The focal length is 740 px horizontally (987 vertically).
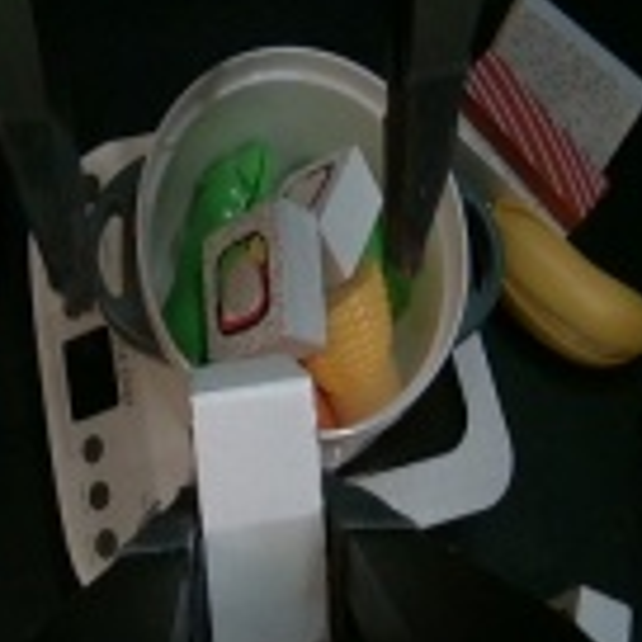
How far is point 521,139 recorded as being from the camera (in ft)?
1.16

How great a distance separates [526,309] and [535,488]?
2.32 inches

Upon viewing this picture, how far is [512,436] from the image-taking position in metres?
0.33

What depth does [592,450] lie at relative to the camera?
0.34m

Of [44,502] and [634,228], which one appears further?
[634,228]

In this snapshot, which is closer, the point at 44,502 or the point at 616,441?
the point at 44,502

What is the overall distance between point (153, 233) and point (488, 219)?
0.14 m

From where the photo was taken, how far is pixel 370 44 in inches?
15.51

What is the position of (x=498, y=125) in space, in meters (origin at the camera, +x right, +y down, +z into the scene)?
(0.078, -0.065, 0.353)

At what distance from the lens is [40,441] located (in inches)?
11.42

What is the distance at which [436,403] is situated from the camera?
1.056 ft

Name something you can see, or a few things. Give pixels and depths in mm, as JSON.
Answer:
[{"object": "white bowl", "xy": [427, 304], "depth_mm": 283}]

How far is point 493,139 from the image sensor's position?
0.36 metres

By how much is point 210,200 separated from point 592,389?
0.617ft

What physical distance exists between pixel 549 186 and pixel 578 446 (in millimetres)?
87

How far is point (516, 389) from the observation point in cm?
34.4

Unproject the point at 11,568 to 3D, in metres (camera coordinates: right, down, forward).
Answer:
(-0.120, 0.072, 0.271)
